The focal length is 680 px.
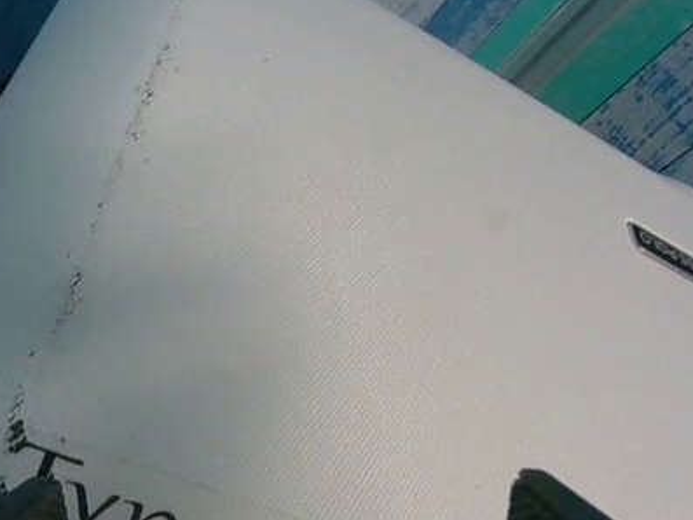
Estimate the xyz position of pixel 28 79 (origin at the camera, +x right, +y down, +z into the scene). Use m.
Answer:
(-0.081, -0.046, 0.167)

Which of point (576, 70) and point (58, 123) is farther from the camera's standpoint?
point (576, 70)

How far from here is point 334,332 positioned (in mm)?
168

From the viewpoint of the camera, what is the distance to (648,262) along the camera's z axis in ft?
0.906

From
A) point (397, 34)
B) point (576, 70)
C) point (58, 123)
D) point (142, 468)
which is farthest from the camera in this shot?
point (576, 70)

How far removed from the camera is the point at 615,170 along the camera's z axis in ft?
0.987

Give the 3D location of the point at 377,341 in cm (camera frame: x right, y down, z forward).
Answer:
(0.8, 2.1, 17.4)

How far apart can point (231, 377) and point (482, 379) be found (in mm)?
75

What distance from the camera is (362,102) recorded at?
224 millimetres

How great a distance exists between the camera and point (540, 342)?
0.212 metres

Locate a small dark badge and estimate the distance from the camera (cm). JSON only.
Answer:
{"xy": [678, 259], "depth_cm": 29.2}

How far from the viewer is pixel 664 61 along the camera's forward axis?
0.612 m

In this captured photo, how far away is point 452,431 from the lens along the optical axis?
17.3 centimetres

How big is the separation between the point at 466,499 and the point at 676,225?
0.648 feet

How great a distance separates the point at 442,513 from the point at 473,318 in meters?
0.060

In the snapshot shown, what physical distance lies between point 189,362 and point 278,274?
35mm

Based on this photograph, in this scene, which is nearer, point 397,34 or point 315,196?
point 315,196

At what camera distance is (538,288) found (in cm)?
22.5
